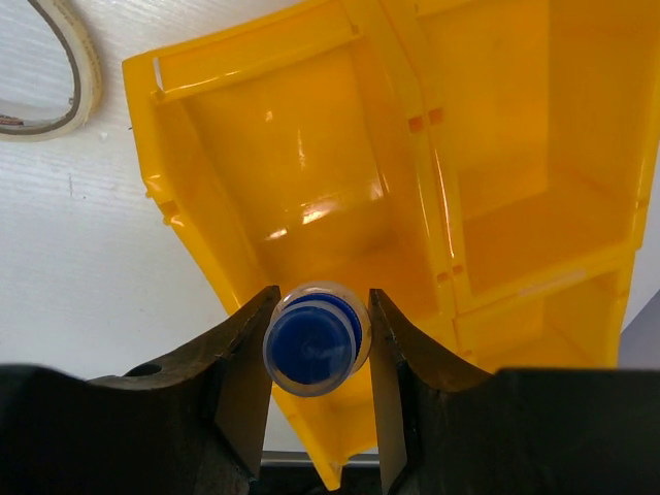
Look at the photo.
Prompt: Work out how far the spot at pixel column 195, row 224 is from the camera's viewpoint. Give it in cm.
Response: 17.9 cm

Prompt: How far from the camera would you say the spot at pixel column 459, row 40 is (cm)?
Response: 23.2 cm

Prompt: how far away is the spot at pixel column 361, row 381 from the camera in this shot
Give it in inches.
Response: 14.3 in

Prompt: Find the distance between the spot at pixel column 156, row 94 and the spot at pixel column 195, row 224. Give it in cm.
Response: 5.9 cm

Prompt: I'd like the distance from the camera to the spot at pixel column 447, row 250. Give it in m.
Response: 0.212 m

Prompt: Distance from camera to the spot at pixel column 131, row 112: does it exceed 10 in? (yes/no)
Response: no

